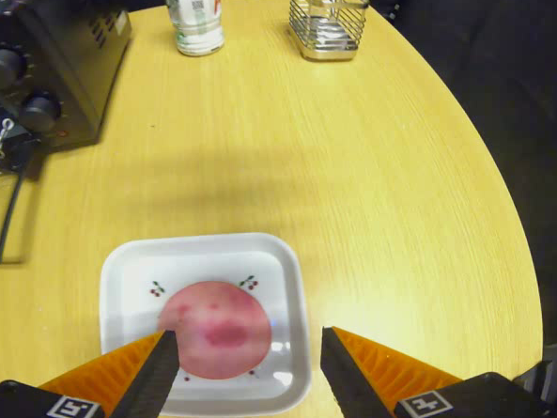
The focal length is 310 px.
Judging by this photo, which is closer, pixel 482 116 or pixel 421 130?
pixel 421 130

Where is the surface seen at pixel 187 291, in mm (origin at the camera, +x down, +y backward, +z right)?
(71, -215, -67)

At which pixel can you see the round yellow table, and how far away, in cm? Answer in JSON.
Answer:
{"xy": [245, 142], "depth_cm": 27.6}

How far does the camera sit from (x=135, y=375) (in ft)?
0.30

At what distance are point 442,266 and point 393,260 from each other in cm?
4.9

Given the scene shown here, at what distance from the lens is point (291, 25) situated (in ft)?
1.13

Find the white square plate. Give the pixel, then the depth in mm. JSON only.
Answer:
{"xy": [131, 284], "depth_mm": 216}

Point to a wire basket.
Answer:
(327,21)

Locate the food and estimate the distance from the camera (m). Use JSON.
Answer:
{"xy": [215, 329], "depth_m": 0.203}

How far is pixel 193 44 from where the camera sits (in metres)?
0.32

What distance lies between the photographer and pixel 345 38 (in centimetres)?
31.6

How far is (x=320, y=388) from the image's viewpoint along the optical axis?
191mm

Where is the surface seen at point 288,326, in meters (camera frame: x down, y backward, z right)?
(0.099, -0.211, 0.009)

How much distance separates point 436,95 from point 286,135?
0.21m

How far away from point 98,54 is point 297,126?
0.733 ft

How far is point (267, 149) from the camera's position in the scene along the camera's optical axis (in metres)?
0.27

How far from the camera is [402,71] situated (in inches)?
13.22

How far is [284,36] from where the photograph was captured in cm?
36.2

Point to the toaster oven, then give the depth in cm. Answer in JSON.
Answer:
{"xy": [37, 67], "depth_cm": 15.5}

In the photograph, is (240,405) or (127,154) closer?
(240,405)

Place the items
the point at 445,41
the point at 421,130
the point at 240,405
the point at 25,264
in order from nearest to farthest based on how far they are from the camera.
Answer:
the point at 240,405 < the point at 25,264 < the point at 421,130 < the point at 445,41

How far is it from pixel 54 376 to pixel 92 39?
36.6cm
